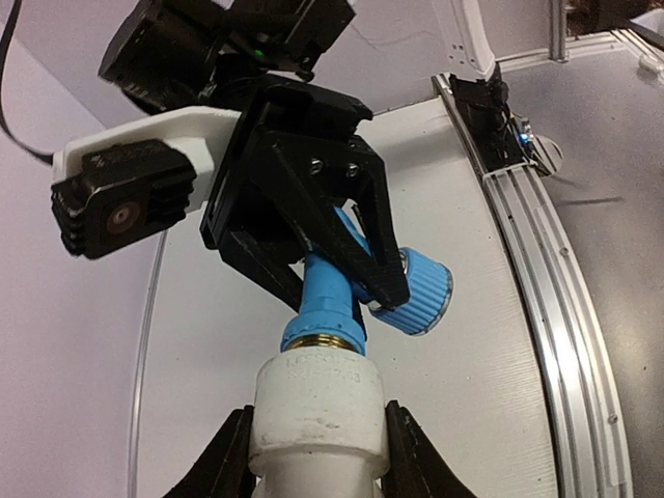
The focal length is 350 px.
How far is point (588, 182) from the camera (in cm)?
45.6
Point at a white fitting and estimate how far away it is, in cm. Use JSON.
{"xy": [319, 431], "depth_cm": 7.0}
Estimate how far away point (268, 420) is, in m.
0.076
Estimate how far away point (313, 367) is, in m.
0.084
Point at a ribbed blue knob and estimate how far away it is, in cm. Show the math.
Position in the image: (416, 316)
Edge pixels: (399, 329), (433, 261)
Size in the image = sqrt((433 - 399)**2 + (329 - 261)**2) = 76 px
True size ~ 3.4 cm
Depth = focal length * true size / size in the image = 350 * 3.4 / 76 = 15.7 cm
